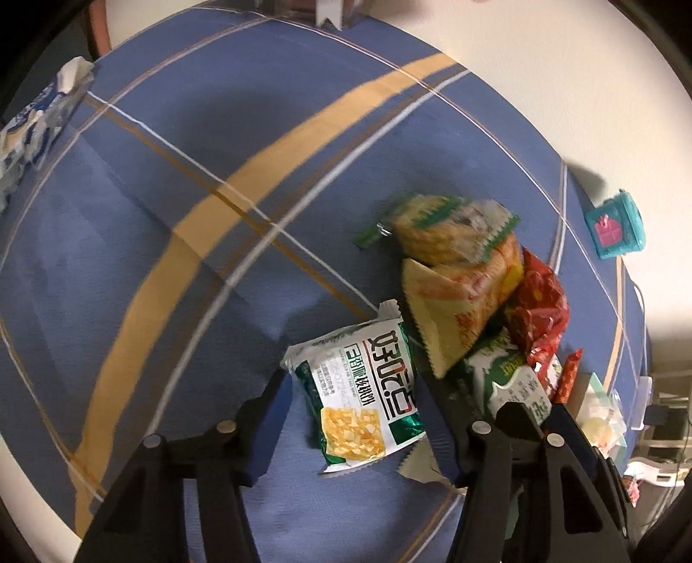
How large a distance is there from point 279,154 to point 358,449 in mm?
172

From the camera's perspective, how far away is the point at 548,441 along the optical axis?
6.1 cm

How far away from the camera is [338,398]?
0.11 m

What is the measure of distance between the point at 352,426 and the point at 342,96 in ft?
0.75

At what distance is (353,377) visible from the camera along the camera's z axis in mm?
114

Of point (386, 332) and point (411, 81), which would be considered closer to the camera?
point (386, 332)

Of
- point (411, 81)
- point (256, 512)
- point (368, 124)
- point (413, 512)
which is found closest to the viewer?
point (256, 512)

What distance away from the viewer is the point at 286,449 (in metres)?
0.12

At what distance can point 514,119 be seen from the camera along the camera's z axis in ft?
0.77

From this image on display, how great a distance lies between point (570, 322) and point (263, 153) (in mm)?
303

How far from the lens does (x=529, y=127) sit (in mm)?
247

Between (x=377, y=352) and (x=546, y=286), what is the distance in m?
0.12

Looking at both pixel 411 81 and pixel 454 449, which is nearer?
pixel 454 449

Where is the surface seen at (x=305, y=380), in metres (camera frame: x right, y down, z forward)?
(-0.020, 0.034, 0.115)

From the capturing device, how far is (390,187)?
161mm

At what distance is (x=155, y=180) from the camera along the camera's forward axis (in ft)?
0.39

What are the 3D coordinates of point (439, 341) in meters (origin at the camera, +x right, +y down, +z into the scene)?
(0.047, 0.019, 0.132)
